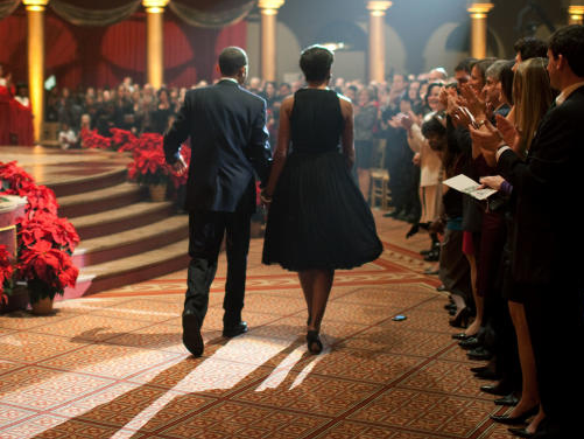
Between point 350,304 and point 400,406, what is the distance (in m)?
2.48

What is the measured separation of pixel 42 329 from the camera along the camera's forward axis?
6.18 meters

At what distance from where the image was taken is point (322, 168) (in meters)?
5.49

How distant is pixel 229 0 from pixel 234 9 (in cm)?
45

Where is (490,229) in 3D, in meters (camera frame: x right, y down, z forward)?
(0.99, 0.05, 4.86)

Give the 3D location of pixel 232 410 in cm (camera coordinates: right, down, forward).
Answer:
(-29, 92, 460)

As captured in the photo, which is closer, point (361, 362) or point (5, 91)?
point (361, 362)

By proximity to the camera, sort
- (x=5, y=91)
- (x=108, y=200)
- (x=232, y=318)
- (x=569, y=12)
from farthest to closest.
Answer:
(x=569, y=12) > (x=5, y=91) > (x=108, y=200) > (x=232, y=318)

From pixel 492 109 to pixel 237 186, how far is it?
152 cm

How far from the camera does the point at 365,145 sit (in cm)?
1371

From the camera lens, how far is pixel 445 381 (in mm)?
5155

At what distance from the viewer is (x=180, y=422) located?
441 cm

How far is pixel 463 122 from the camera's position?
4152 millimetres

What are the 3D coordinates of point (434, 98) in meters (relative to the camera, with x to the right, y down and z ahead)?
(1.21, -1.04, 8.14)

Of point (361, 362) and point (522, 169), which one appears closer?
point (522, 169)

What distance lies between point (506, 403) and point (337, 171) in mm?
1612

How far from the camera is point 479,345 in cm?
564

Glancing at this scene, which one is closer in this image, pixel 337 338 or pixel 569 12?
pixel 337 338

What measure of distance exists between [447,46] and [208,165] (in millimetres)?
19394

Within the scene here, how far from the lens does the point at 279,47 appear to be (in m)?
23.3

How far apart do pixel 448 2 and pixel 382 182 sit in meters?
12.0

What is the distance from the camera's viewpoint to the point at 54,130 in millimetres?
18676

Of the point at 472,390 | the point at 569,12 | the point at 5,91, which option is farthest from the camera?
the point at 569,12
